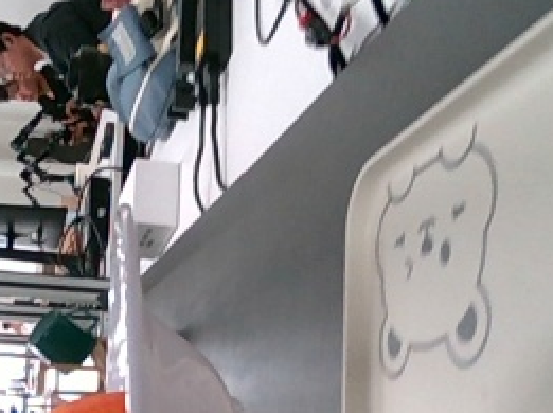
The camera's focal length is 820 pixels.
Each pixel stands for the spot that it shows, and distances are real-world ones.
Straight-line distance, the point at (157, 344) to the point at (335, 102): three hundred sixty-two millimetres.
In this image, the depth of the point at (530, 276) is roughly three hundred three millimetres.
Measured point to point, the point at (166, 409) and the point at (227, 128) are seven hundred seven millimetres apart.
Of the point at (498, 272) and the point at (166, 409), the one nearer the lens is the point at (166, 409).
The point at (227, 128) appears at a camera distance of eight hundred seventy-five millimetres.
